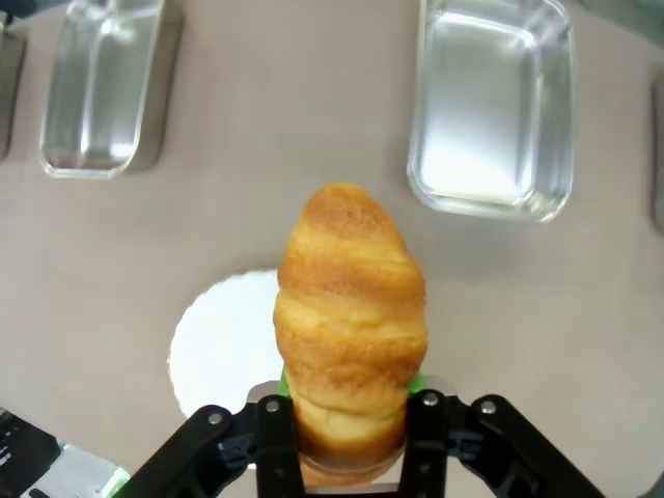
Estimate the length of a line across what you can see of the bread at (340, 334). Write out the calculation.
Real span ≈ 4.7 cm
Edge pixels: (275, 336), (428, 332)
Apparent span = √((428 − 275)² + (336 − 332)²) = 153 px
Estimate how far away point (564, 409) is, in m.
0.328
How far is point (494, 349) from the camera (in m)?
0.323
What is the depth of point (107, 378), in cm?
37.2
